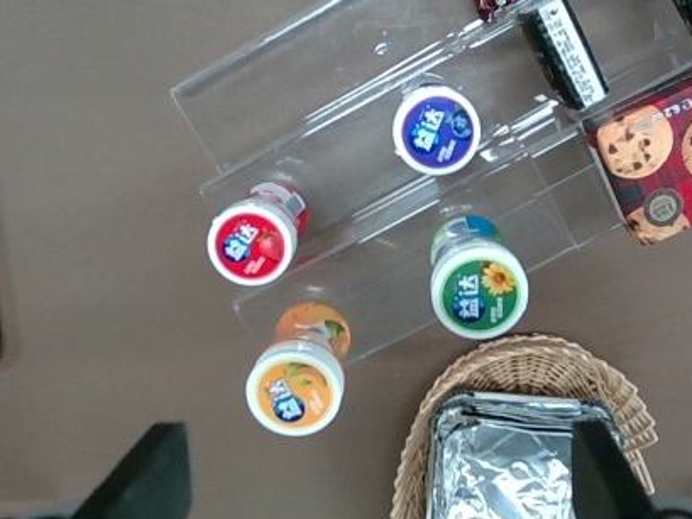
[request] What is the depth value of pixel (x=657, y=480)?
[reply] Around 66.2 centimetres.
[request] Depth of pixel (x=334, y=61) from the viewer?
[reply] Around 54.9 centimetres.
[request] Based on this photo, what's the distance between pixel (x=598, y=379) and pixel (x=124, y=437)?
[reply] Around 45.3 centimetres.
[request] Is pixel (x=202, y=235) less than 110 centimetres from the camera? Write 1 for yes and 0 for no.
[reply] 1
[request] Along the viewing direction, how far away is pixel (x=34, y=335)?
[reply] Around 65.8 centimetres.
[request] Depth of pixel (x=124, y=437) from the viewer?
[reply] Around 70.2 centimetres.
